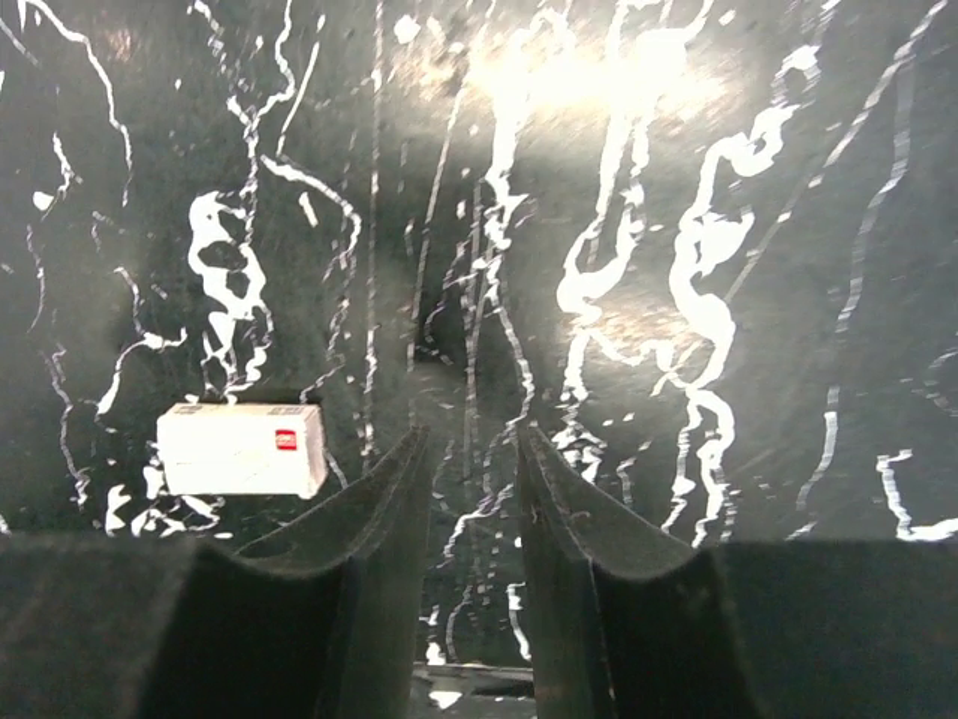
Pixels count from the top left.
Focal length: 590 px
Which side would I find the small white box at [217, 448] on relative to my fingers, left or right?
left
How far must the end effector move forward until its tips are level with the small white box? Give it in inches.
1.2 inches
